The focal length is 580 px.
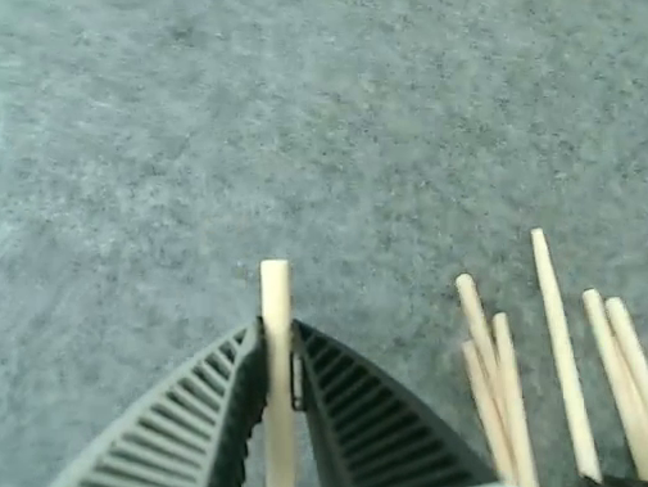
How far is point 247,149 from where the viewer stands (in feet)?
0.68

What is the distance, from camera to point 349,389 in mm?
107

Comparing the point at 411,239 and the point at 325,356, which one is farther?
the point at 411,239

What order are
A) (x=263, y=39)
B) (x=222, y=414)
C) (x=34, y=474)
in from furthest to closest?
(x=263, y=39) → (x=34, y=474) → (x=222, y=414)

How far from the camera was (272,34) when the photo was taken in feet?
0.74

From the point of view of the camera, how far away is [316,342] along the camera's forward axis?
12.5cm

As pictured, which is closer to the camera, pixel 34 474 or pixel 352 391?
pixel 352 391

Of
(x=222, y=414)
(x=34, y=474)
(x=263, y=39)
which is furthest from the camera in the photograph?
(x=263, y=39)

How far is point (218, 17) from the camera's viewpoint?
223mm

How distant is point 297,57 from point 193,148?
0.184ft

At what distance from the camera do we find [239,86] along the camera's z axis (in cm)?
21.6

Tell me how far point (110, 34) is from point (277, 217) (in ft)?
0.29

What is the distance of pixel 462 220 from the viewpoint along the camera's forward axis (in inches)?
8.59

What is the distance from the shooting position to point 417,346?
0.644 ft

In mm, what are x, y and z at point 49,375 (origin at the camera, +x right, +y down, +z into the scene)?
(-80, 39, 171)

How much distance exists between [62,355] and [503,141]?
0.586ft

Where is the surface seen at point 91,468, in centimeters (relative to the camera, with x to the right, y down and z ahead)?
(-3.4, 3.3, 8.6)

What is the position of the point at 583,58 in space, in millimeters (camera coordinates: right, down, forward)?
(116, -83, 264)

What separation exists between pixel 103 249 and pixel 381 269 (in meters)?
0.09

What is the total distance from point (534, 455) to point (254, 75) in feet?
0.55

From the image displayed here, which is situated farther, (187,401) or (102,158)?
(102,158)

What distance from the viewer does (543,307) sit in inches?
8.46

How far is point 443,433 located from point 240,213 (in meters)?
0.12
